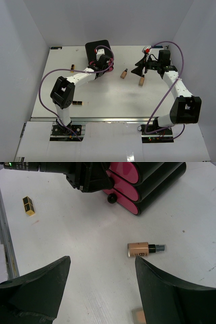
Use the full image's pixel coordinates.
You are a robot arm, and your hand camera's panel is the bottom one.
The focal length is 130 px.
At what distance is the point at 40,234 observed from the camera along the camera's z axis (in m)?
0.447

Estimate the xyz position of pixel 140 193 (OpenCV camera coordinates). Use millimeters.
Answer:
(76, -120, 306)

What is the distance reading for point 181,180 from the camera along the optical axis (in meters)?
0.412

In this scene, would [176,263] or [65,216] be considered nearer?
[176,263]

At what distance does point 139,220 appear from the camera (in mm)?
392

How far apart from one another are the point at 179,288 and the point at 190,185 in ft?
1.477

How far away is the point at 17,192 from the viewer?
0.551m

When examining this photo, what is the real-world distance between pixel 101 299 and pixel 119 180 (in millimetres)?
296

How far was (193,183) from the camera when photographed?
400mm

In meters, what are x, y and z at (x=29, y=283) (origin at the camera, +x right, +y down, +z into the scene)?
(-0.045, 0.022, 0.074)

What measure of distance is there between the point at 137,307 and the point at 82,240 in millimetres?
240

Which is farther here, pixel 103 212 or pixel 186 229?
pixel 103 212

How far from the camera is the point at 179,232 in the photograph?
356 mm

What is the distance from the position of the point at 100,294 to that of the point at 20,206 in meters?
0.467

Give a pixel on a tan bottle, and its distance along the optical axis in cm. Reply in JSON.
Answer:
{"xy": [138, 249], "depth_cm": 32.8}

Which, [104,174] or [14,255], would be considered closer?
[104,174]

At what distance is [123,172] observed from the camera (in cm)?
27.9

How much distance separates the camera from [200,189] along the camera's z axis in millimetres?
388
